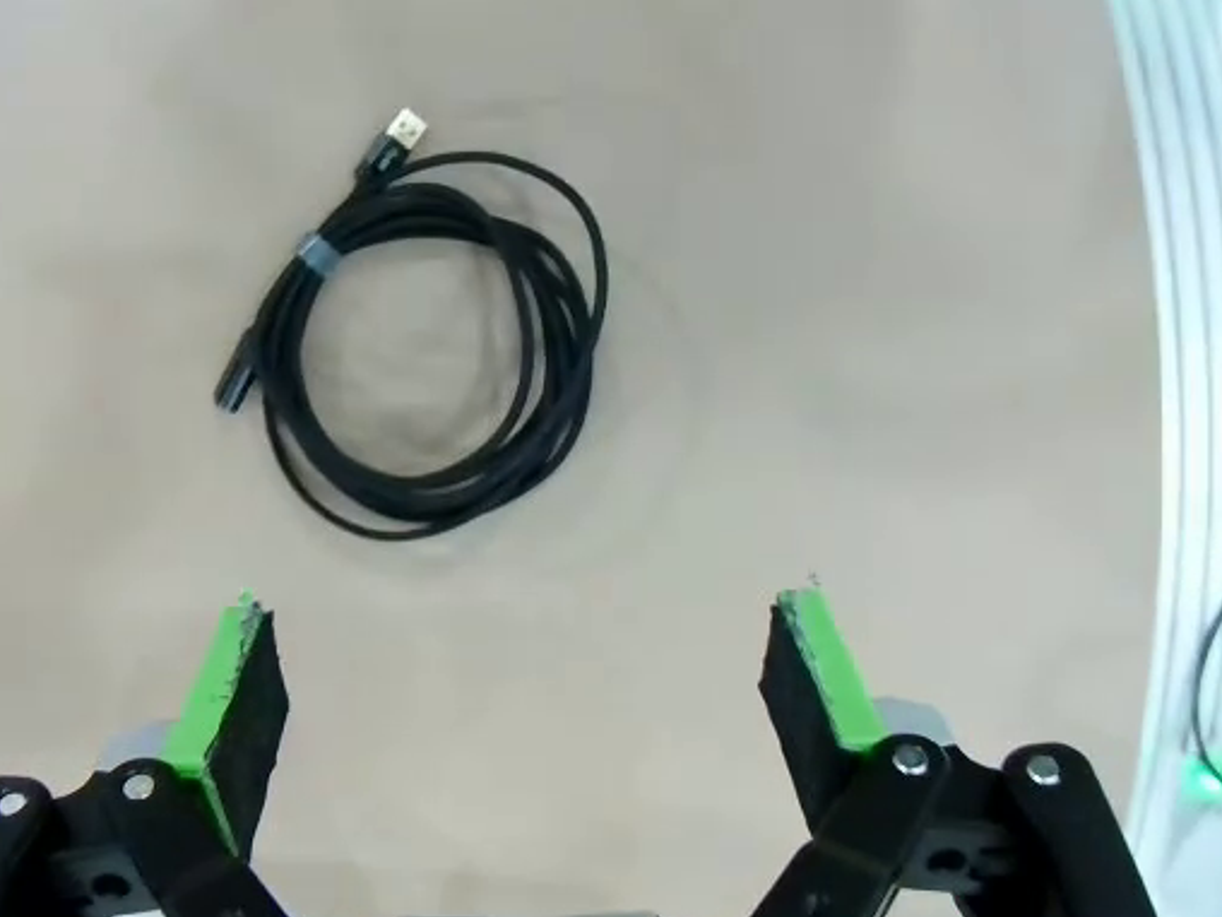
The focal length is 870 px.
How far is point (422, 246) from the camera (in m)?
0.342
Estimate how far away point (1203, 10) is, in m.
0.460
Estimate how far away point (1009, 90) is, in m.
0.331
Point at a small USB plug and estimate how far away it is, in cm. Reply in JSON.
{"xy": [390, 148], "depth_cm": 33.5}
